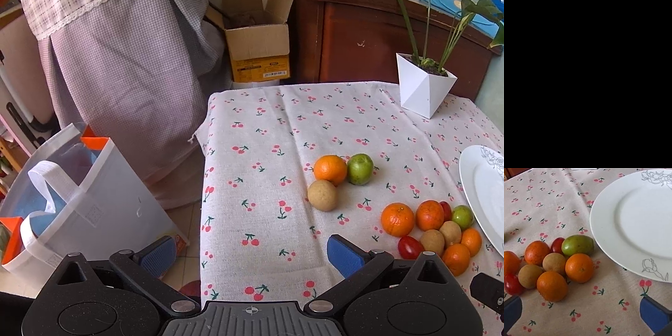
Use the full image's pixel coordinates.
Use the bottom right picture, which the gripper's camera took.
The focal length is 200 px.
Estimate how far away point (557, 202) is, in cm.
30.8
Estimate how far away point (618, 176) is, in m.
0.33
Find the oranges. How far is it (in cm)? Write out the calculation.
Pixel: (579, 267)
Opposite edges: (579, 253), (579, 283)
Apparent size = 283 - 253 = 30 px
Real size ≈ 3.0 cm
Distance from the camera = focal length · real size / apparent size = 200 · 3.0 / 30 = 20.0 cm
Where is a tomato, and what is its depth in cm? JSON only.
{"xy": [513, 284], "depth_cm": 20.8}
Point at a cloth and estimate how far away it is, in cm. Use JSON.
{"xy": [610, 320], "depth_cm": 17.5}
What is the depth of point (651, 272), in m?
0.18
